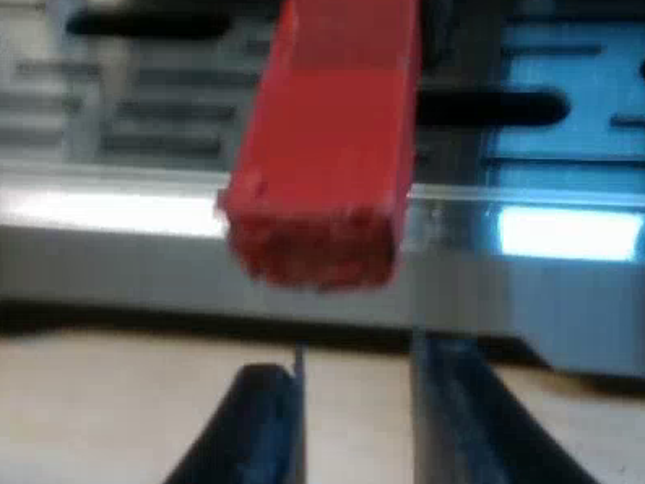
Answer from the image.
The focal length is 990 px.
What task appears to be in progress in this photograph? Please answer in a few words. Possibly picking up a red block
Which is closer: the surface at x=504, y=453, the slotted metal drip tray at x=614, y=145? The surface at x=504, y=453.
Give me the depth of the surface at x=90, y=146. ~0.282 meters.
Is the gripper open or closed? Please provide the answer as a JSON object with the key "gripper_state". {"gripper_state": "open"}
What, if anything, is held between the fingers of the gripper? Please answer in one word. Nothing
Depth to the surface at x=46, y=267, please. ~0.283 meters.
What distance is the surface at x=70, y=434 from the camera at? ~0.295 meters.
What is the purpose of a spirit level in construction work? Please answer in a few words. Checking whether surfaces are level or plumb
